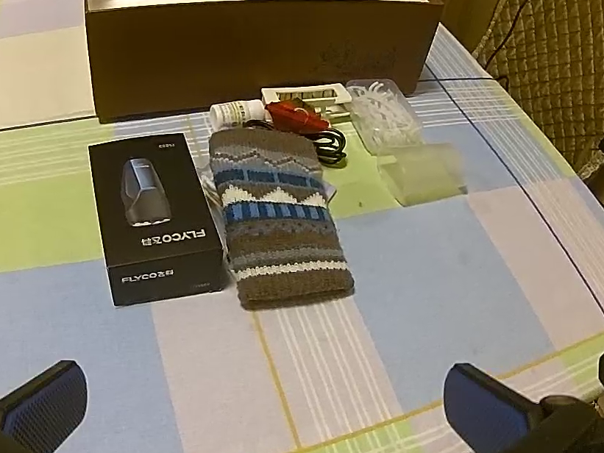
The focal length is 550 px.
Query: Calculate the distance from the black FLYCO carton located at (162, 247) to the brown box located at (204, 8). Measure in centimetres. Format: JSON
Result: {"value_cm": 21.3}
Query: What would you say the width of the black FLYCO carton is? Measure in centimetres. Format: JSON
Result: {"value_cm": 7.7}
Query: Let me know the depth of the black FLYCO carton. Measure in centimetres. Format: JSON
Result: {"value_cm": 35.9}
